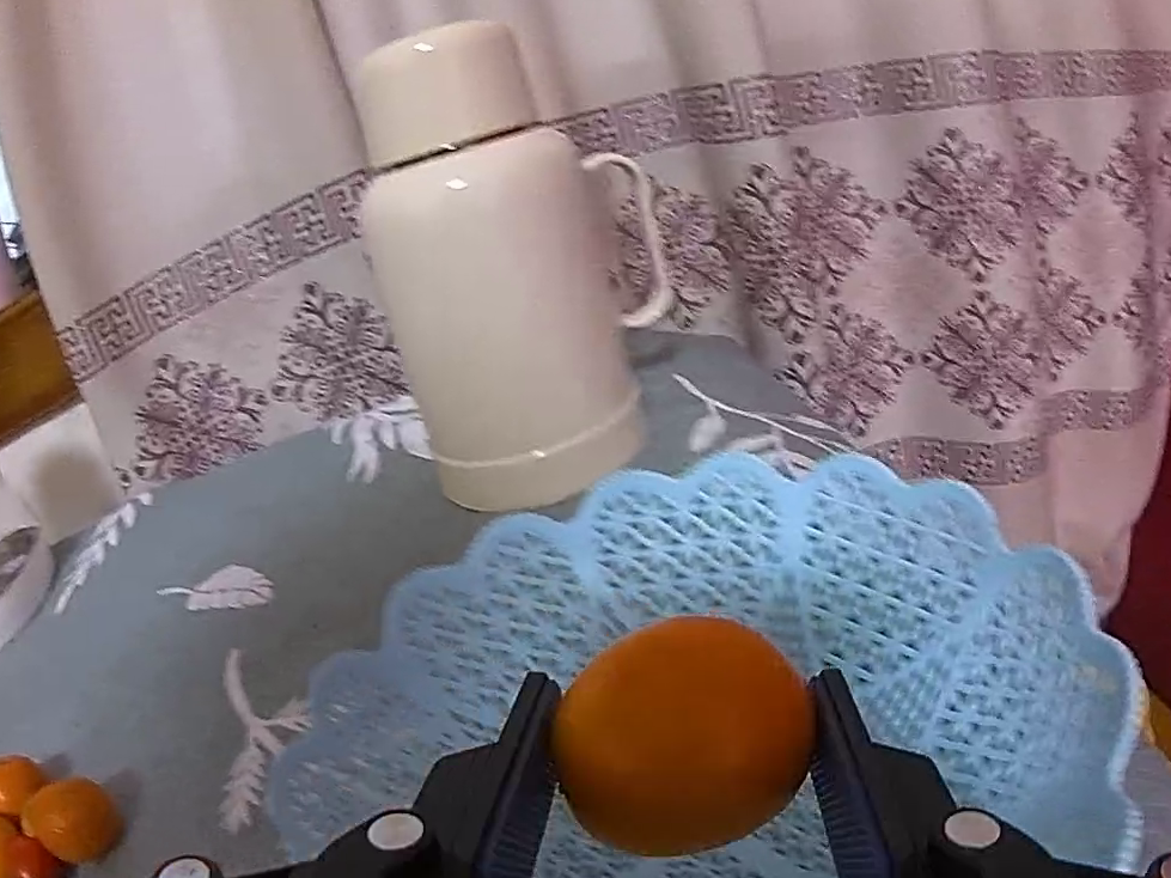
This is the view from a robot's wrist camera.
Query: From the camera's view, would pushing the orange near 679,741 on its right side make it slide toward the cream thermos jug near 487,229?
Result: Yes.
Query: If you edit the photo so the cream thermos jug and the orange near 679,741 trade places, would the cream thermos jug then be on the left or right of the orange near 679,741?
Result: Right.
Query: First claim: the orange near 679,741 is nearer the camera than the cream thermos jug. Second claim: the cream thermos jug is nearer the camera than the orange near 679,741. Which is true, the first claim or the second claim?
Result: The first claim.
